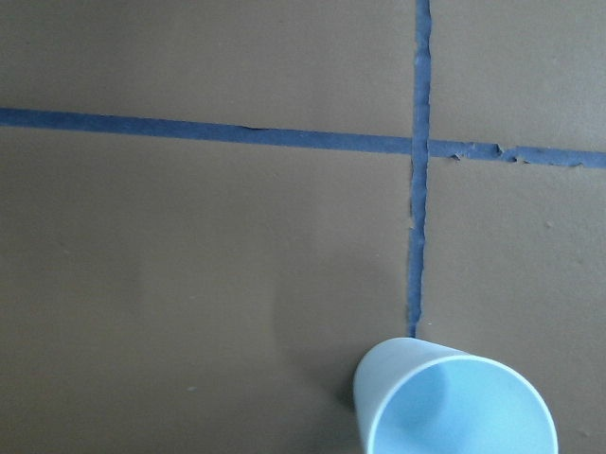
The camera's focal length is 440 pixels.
Q1. Depth of point (159, 426) from the viewer?
A1. 24.3 centimetres

Q2. From this vantage point, how far off is point (571, 354)?
A2. 26.2 centimetres

Q3. Guess how far point (87, 244) is from the lens.
A3. 24.3 centimetres

Q4. From where this photo was taken, how far away is point (582, 150)?
A4. 26.6 centimetres

